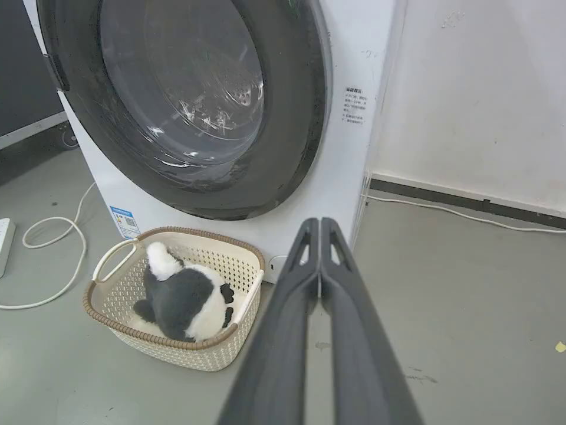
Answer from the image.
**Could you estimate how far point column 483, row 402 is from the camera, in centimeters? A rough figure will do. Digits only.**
50

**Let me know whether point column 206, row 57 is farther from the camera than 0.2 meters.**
Yes

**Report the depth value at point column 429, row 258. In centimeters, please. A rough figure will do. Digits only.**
78

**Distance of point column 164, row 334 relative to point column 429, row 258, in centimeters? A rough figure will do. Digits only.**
68

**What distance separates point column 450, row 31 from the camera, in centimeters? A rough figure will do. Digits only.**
68

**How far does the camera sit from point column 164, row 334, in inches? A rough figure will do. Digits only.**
22

